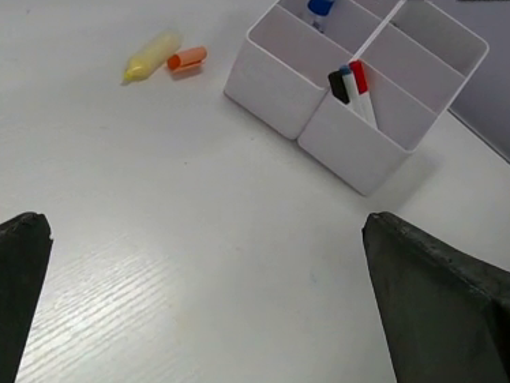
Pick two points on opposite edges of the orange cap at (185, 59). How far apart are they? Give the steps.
Actual span ≈ 4.2 cm
Opposite edges: (167, 66), (206, 53)
Span in the image = sqrt((206 - 167)^2 + (66 - 53)^2) = 41 px
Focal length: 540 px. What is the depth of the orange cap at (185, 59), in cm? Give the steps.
Distance from the camera = focal length * actual span / span in the image = 540 * 4.2 / 41 = 55.3 cm
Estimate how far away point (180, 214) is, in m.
0.423
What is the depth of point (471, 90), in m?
0.721
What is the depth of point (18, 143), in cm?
41.1
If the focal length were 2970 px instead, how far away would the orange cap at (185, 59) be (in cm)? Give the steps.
Distance from the camera = focal length * actual span / span in the image = 2970 * 4.2 / 41 = 304.2 cm
